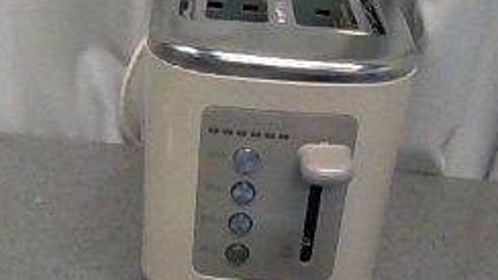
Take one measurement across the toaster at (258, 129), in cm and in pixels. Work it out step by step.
Real size ≈ 14.5 cm
Edges: (143, 129), (403, 129)
Size in pixels = 403 - 143 = 260 px
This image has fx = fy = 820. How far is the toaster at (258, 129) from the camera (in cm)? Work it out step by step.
Depth = focal length × real size / size in pixels = 820 × 14.5 / 260 = 45.7 cm
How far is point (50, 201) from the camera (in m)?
0.652
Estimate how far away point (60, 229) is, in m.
0.615
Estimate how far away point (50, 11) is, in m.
0.681
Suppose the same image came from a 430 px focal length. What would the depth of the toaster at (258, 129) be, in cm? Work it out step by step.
Depth = focal length × real size / size in pixels = 430 × 14.5 / 260 = 24.0 cm
